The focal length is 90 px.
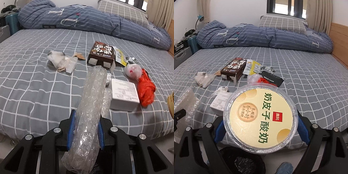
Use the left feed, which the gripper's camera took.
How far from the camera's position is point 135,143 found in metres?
0.060

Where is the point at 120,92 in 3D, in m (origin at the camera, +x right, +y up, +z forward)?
(0.077, -0.012, 0.210)

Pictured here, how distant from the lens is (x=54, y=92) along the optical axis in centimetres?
22.3

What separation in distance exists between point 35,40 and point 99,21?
0.550m

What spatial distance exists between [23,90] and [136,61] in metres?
0.490

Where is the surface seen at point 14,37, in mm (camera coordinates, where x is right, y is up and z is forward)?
(-635, 442, 560)

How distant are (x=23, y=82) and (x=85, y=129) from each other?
0.258m

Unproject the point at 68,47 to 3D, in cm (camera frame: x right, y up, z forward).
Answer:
(-9.2, 19.8, 43.5)

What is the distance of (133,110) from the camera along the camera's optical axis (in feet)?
0.714

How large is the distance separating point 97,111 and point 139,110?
186 mm

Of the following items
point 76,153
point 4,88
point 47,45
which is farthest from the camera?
point 47,45

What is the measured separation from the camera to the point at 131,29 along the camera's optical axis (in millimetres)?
716

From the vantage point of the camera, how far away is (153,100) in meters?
0.183

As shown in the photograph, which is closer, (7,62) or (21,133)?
(21,133)

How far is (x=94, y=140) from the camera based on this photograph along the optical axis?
8.0 cm

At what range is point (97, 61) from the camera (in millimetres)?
336

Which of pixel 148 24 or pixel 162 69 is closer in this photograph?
pixel 162 69

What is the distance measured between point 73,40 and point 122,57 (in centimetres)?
33.2

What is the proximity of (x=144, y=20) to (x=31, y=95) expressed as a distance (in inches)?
48.42

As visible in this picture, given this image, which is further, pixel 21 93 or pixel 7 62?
pixel 7 62

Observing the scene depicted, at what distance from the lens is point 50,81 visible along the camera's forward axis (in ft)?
0.810

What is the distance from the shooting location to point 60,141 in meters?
0.064

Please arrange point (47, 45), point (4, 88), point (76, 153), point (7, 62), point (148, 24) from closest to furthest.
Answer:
point (76, 153), point (4, 88), point (7, 62), point (47, 45), point (148, 24)
